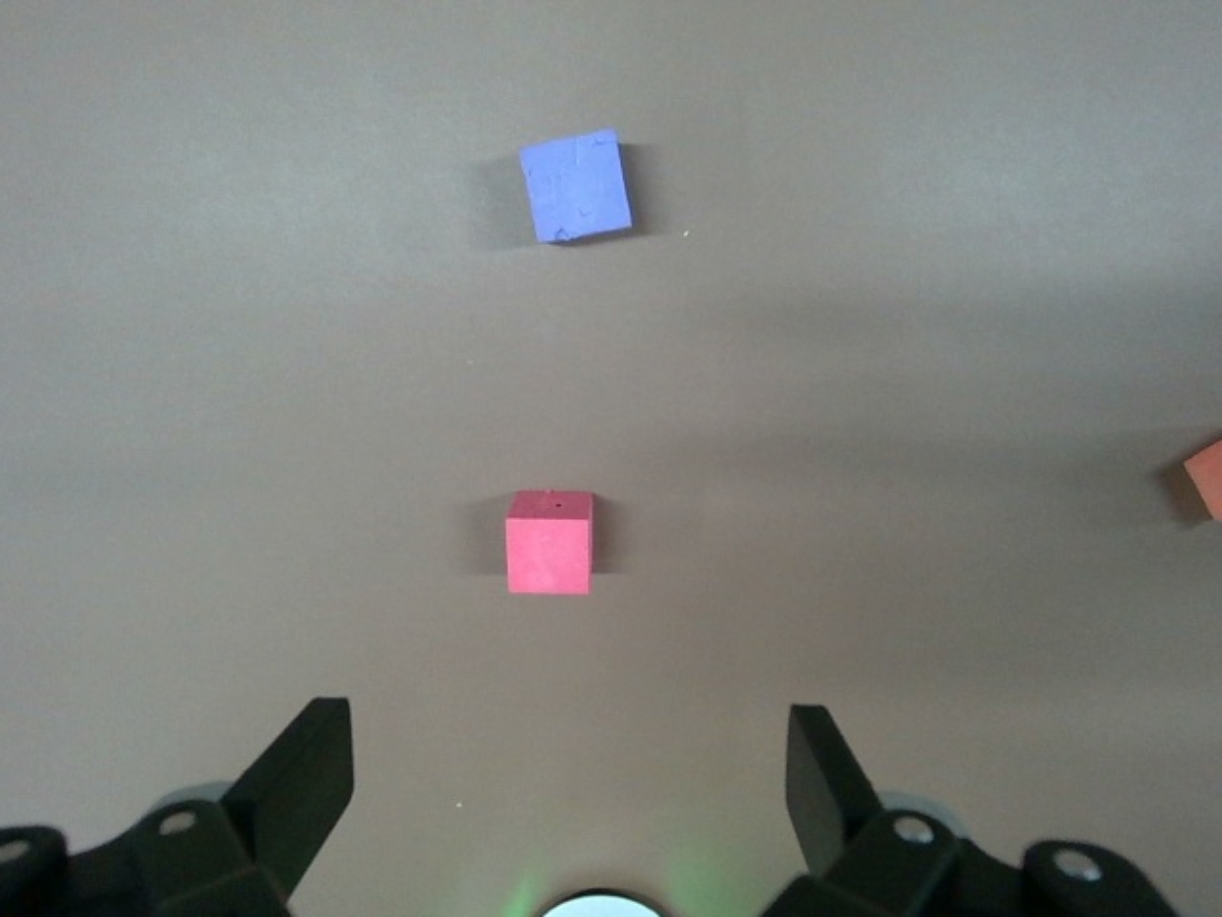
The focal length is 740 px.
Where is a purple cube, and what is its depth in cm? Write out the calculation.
Pixel: (577, 188)
Opposite edges: (567, 138), (586, 238)
Apparent size = sqrt((586 - 567)^2 + (238 - 138)^2) = 102 px
Real size: about 6.1 cm
Depth = focal length * real size / apparent size = 740 * 6.1 / 102 = 44.3 cm
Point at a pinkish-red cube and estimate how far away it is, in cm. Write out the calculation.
Pixel: (550, 543)
Opposite edges: (547, 593), (550, 490)
Apparent size = sqrt((550 - 547)^2 + (593 - 490)^2) = 103 px
Real size: about 8.0 cm
Depth = focal length * real size / apparent size = 740 * 8.0 / 103 = 57.5 cm
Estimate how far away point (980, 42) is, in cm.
49.2
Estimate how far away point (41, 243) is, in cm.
53.0
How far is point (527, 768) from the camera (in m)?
0.660
